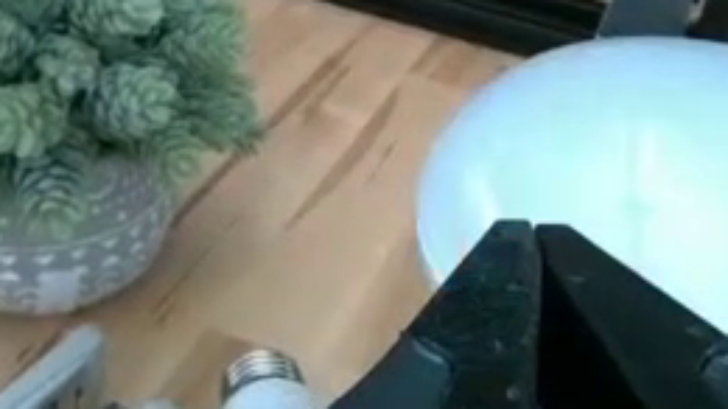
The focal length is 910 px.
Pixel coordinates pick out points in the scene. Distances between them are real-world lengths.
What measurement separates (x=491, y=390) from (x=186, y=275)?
11.53 inches

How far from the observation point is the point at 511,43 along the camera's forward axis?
0.530 metres

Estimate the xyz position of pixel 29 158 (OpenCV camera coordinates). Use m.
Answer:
(-0.092, -0.013, 0.258)

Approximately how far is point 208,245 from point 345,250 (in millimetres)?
54

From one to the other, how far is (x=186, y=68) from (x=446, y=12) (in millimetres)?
281

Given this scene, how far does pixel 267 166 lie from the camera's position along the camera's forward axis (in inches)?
16.25

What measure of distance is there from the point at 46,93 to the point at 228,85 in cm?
7.3

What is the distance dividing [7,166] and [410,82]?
0.877 feet

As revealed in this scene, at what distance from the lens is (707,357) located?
70 mm

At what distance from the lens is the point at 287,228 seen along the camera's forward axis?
1.244 feet

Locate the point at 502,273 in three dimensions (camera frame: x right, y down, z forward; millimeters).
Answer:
(14, 6, 89)

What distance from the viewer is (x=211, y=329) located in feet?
1.081

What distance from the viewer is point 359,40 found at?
0.522 m

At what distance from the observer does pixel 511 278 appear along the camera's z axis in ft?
0.285

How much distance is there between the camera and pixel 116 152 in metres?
0.290

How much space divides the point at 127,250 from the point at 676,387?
0.875 ft

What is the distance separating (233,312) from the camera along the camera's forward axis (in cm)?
33.7

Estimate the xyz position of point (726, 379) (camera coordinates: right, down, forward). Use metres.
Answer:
(0.027, 0.013, 0.066)
